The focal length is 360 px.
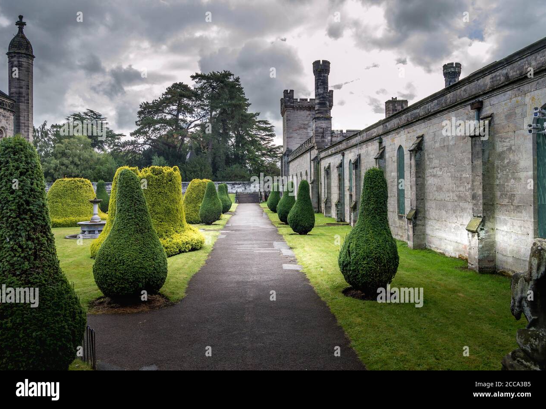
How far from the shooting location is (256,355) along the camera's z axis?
5587 mm

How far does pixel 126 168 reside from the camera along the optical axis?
32.8 feet

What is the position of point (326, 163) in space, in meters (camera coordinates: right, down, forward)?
(4.80, -3.70, 31.98)

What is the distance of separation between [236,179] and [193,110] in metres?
13.5

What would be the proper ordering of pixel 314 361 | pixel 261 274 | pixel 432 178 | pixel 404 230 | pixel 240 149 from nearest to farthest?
pixel 314 361 → pixel 261 274 → pixel 432 178 → pixel 404 230 → pixel 240 149

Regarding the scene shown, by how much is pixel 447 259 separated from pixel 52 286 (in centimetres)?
1223

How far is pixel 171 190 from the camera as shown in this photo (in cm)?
1397

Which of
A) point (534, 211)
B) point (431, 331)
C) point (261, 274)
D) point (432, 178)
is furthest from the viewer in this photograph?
point (432, 178)

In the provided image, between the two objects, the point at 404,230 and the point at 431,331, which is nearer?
the point at 431,331

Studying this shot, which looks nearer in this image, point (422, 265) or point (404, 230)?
point (422, 265)

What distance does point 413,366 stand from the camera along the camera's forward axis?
5.17 meters

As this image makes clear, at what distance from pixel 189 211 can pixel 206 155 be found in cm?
3740

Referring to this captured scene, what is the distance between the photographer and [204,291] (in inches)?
372

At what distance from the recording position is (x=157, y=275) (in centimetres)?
835

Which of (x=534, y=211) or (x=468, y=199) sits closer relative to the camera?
(x=534, y=211)

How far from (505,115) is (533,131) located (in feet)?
5.13

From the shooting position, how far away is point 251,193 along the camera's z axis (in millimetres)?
60567

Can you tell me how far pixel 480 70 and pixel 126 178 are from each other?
1064cm

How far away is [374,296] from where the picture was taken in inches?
339

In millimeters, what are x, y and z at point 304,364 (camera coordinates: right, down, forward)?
(455, 2339, 5250)

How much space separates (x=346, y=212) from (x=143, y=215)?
66.5 ft

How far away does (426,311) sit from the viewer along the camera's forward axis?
765 cm

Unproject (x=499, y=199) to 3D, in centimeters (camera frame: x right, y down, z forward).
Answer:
(651, -14, 1030)
